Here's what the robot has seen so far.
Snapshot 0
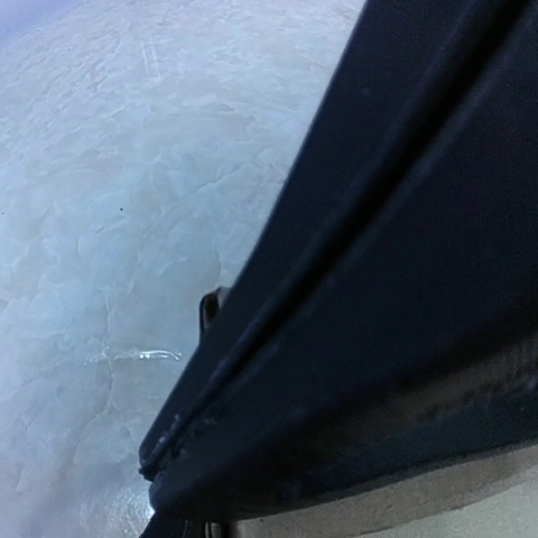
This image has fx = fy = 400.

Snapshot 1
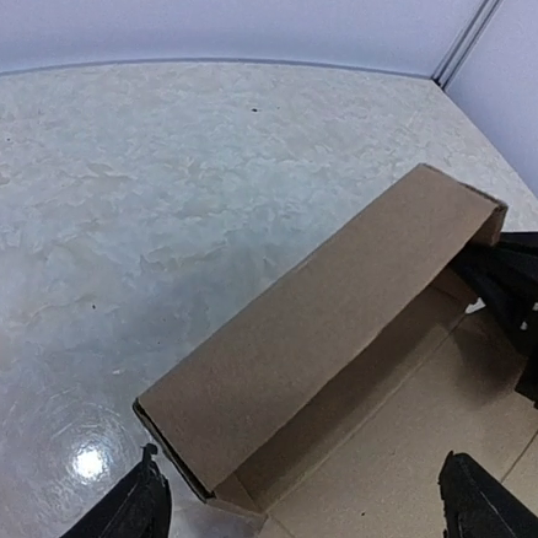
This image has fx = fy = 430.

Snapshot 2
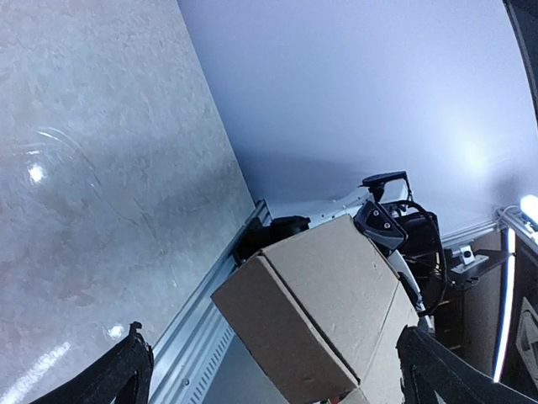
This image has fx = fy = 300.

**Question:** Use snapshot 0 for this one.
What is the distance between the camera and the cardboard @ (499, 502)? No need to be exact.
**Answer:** About 4 inches

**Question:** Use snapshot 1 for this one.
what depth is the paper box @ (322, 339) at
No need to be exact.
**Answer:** About 6 inches

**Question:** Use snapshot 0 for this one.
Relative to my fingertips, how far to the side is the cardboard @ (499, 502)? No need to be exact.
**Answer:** Right 4 inches

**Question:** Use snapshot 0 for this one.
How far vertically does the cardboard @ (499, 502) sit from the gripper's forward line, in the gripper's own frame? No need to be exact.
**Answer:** Down 2 inches

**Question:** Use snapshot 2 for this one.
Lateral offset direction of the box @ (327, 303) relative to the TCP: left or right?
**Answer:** Right

